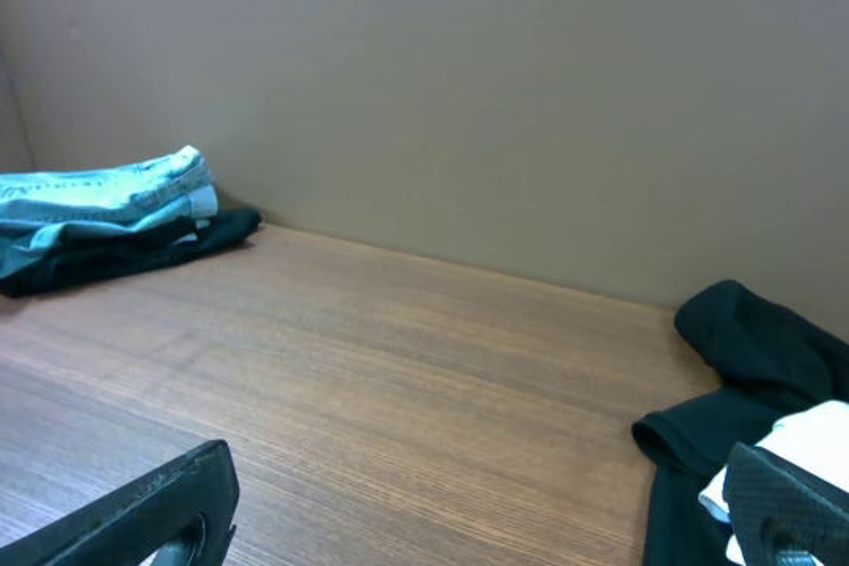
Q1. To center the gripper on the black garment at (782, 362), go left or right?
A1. right

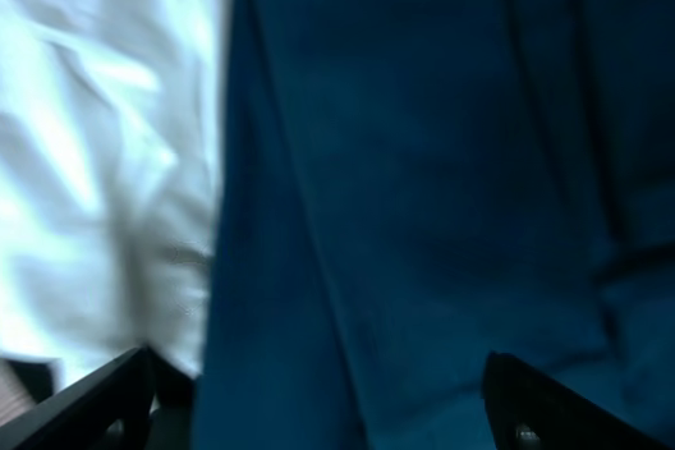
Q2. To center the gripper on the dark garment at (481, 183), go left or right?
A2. right

